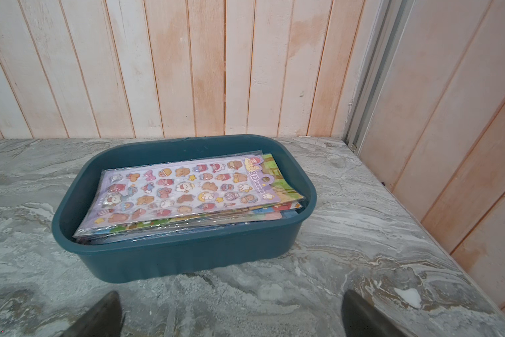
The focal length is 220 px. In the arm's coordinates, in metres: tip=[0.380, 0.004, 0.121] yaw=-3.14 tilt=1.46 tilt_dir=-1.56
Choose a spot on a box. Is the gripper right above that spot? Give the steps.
Box: at (189, 256)
Going straight down, the gripper lands: below the picture
Gap right in the picture ≈ -0.045 m
Gap up in the picture ≈ 0.089 m
Picture right, in the arm's axes = (cos(yaw), sin(yaw)) = (cos(-3.14), sin(-3.14)) = (-1.000, -0.002)
Picture up, in the arm's axes = (-sin(yaw), cos(yaw)) = (0.002, -1.000)
Move = gap right * picture right + gap up * picture up = -0.045 * (-1.000, -0.002) + 0.089 * (0.002, -1.000) = (0.045, -0.089) m
Target = tip + move = (0.380, 0.004) + (0.045, -0.089) = (0.425, -0.085) m
Distance to move = sqrt(0.045^2 + (-0.089)^2) = 0.100 m
Lined up (within 0.02 m)? 0.100 >= 0.02, so no
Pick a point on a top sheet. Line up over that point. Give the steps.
Top sheet: at (169, 194)
Going straight down, the gripper lands: below the picture
Gap right in the picture ≈ -0.076 m
Gap up in the picture ≈ 0.147 m
Picture right, in the arm's axes = (cos(yaw), sin(yaw)) = (cos(-3.14), sin(-3.14)) = (-1.000, -0.002)
Picture up, in the arm's axes = (-sin(yaw), cos(yaw)) = (0.002, -1.000)
Move = gap right * picture right + gap up * picture up = -0.076 * (-1.000, -0.002) + 0.147 * (0.002, -1.000) = (0.076, -0.147) m
Target = tip + move = (0.380, 0.004) + (0.076, -0.147) = (0.456, -0.143) m
Distance to move = sqrt(0.076^2 + (-0.147)^2) = 0.165 m
Lined up before moving (within 0.02 m)? 0.165 >= 0.02, so no
